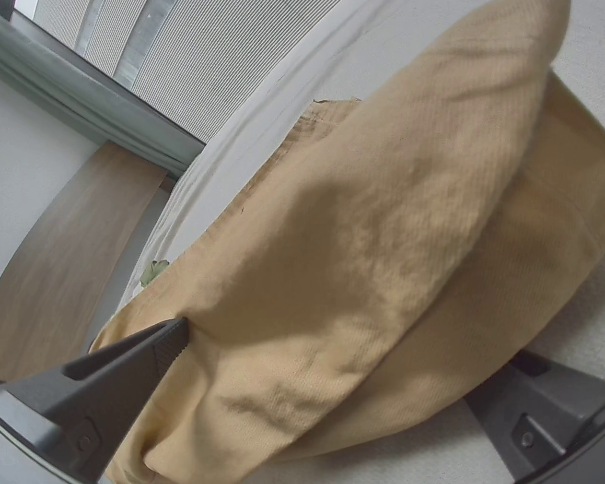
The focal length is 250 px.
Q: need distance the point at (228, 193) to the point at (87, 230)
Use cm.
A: 96.5 centimetres
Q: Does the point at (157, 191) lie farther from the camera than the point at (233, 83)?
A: Yes
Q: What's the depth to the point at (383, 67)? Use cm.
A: 16.5 centimetres
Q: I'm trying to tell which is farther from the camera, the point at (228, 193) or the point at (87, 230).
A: The point at (87, 230)
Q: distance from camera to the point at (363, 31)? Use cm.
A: 23.6 centimetres
